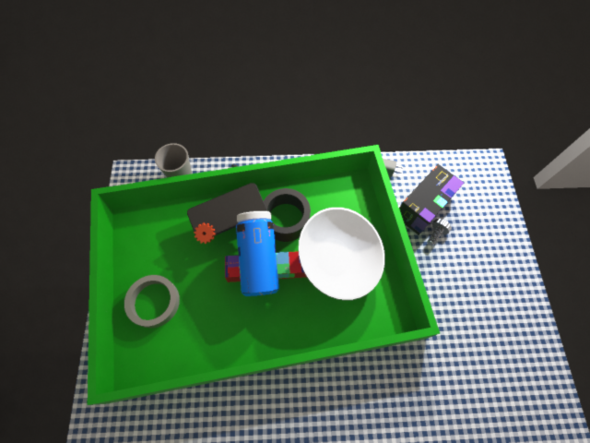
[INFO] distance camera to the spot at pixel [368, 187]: 874 mm
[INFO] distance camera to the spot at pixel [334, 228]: 782 mm
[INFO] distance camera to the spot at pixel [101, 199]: 792 mm
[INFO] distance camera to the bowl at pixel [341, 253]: 779 mm
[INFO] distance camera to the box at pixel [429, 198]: 789 mm
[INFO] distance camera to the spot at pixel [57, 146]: 1813 mm
